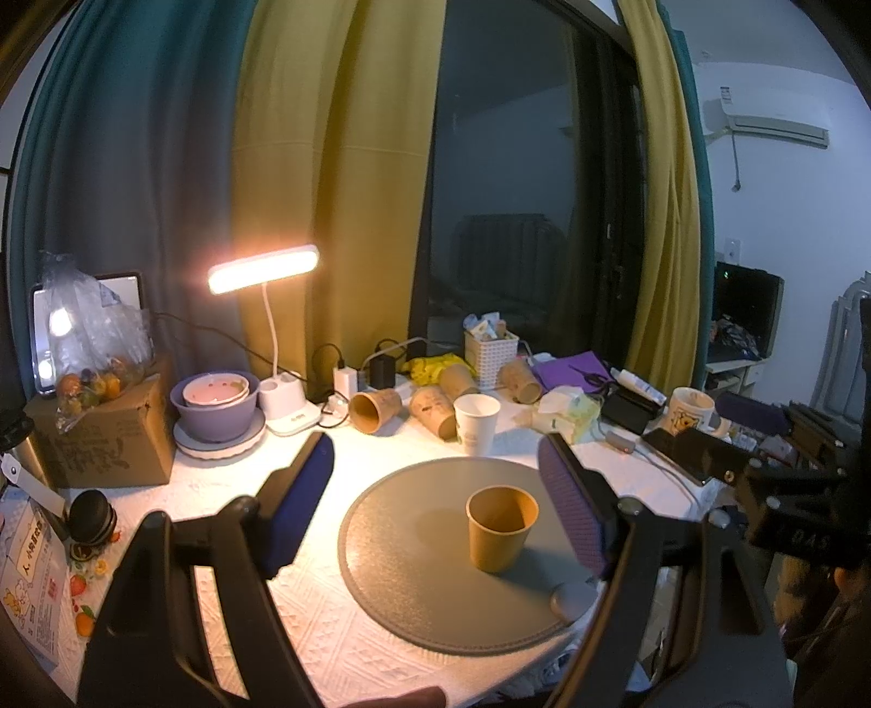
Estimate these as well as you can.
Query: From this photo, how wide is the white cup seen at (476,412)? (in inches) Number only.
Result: 2.3
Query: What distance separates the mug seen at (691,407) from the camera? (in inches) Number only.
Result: 18.2
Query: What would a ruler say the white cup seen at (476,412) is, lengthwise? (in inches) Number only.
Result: 3.9
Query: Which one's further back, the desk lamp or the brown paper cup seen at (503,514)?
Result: desk lamp
